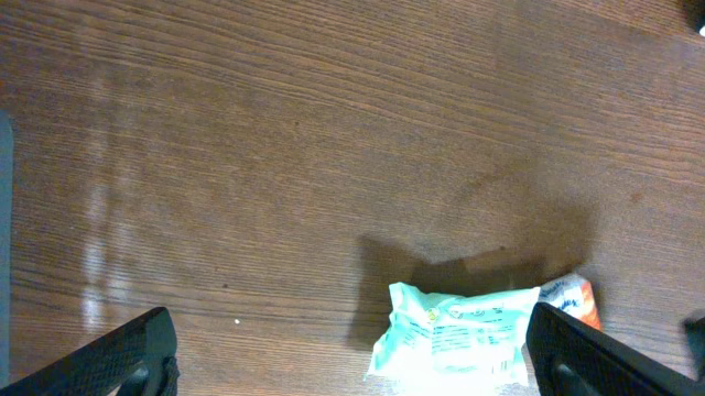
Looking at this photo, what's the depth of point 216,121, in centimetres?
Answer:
Approximately 23.8 cm
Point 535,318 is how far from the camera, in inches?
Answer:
Approximately 3.6 in
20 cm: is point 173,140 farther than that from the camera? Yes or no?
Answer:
Yes
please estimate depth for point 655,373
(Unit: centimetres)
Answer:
Approximately 6.4 cm
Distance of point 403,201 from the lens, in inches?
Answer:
Approximately 10.5 in
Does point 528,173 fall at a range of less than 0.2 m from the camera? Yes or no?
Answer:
No
